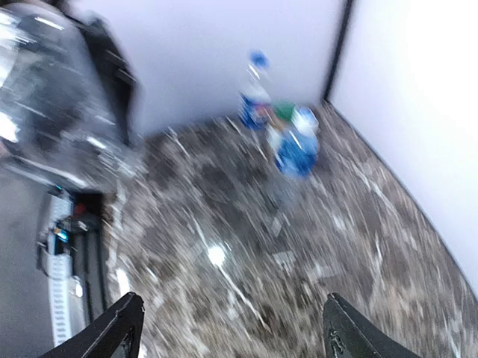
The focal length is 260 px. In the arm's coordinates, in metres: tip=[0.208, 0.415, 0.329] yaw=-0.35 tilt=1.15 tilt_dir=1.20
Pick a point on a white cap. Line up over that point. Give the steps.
White cap: at (304, 119)
Spot straight below the gripper: (222, 347)
Error right in the picture ~ 0.117 m
Error up in the picture ~ 0.297 m
Picture right, in the arm's axes = (cos(yaw), sin(yaw)) = (cos(-0.35), sin(-0.35)) = (0.939, -0.343)
Picture up, in the arm's axes = (-sin(yaw), cos(yaw)) = (0.343, 0.939)
Move = error right * picture right + error up * picture up = 0.117 * (0.939, -0.343) + 0.297 * (0.343, 0.939) = (0.212, 0.239) m
Target = tip + move = (0.208, 0.415) + (0.212, 0.239) = (0.420, 0.654) m
Distance to move = sqrt(0.212**2 + 0.239**2) = 0.319 m
Lined up to begin with (within 0.02 m)? 0.319 >= 0.02, so no
